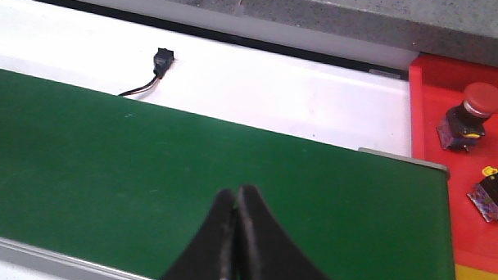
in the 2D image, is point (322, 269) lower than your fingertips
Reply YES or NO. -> YES.
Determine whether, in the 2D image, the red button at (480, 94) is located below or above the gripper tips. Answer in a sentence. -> The red button at (480, 94) appears above the gripper tips in the 2D image.
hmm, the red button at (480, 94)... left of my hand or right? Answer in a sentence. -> For alignment with the red button at (480, 94), the direction of travel is right.
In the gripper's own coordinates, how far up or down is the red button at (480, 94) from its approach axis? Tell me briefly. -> Move the gripper 53 millimeters down.
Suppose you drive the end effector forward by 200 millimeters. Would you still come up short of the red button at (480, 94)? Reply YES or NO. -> YES
